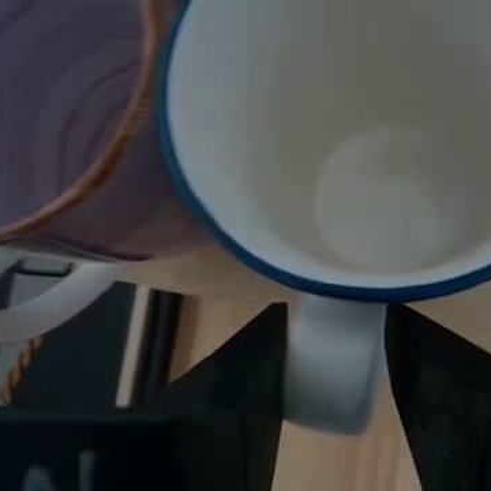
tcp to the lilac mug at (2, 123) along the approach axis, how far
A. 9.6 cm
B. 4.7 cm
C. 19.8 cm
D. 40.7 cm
B
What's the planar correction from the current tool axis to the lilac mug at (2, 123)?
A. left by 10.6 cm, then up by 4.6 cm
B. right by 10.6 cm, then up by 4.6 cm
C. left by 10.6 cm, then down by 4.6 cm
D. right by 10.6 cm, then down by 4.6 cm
A
